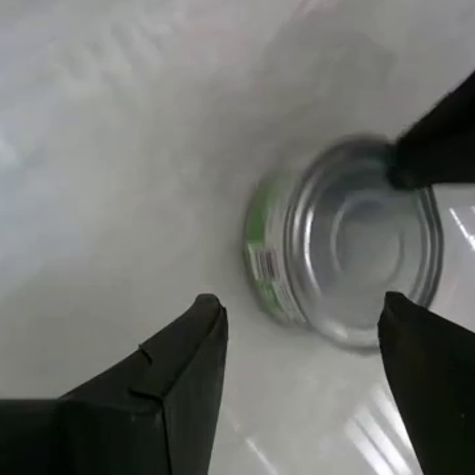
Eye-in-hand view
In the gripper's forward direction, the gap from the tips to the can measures 6 cm.
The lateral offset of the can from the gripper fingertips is 2 cm to the right.
